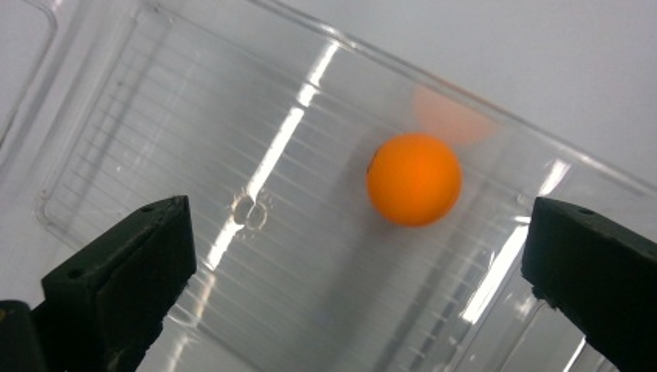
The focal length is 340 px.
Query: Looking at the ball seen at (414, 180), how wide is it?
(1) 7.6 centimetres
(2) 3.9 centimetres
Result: (2) 3.9 centimetres
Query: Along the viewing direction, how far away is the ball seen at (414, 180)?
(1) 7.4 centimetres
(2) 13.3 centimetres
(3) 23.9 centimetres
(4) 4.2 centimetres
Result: (2) 13.3 centimetres
